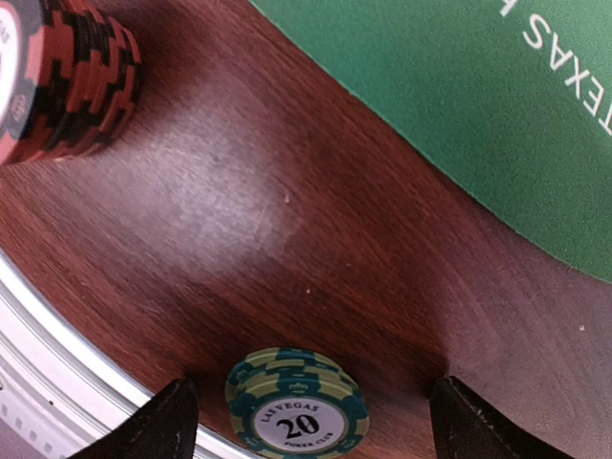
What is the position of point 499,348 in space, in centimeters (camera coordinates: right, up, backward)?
(6.1, -3.9, -8.8)

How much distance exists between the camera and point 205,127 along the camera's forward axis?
0.071 m

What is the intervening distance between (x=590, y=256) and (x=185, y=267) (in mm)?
122

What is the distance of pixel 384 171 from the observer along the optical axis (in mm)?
73

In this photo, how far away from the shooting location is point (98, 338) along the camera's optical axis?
8.8 cm

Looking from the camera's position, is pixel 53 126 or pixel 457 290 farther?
pixel 457 290

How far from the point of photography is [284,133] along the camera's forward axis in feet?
0.233

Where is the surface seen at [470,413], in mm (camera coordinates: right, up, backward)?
(43, -50, -70)

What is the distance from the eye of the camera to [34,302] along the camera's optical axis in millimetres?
85

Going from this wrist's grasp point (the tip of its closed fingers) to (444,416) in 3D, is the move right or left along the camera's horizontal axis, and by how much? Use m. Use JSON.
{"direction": "right", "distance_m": 0.041}

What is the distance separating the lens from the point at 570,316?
0.281ft

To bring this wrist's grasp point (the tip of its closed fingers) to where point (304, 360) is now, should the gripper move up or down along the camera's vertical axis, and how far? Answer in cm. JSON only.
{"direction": "up", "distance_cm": 1.8}

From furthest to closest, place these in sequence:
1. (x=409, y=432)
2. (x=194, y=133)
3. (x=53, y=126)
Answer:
(x=409, y=432) → (x=194, y=133) → (x=53, y=126)

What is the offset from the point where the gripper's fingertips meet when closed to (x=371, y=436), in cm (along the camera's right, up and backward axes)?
(2.0, -2.1, -0.7)

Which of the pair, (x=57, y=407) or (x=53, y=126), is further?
(x=57, y=407)

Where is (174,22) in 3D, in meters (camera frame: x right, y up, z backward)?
(-0.033, 0.050, -0.063)

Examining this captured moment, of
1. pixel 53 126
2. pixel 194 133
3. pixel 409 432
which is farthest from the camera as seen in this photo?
pixel 409 432

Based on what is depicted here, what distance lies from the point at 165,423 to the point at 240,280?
4.7cm

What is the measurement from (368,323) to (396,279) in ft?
0.048

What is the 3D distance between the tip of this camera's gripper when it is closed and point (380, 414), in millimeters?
24

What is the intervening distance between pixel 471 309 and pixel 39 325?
0.148m

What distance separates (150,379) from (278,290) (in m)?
0.059

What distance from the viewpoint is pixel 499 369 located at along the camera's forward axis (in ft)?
0.298

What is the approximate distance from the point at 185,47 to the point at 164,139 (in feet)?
0.075

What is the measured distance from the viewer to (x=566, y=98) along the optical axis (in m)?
0.064

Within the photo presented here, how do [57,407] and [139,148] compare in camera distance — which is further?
[57,407]

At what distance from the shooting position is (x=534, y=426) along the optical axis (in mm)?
102
